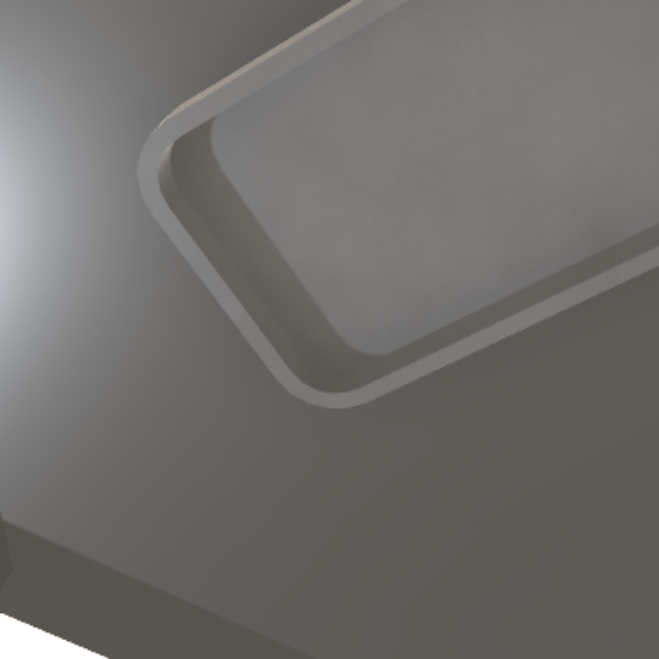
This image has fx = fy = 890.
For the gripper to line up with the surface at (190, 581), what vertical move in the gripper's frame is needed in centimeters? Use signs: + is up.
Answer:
-25.0
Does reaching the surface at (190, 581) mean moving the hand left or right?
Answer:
left
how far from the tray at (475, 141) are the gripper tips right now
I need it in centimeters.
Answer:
23.1
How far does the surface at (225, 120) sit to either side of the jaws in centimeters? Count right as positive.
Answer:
-7.3
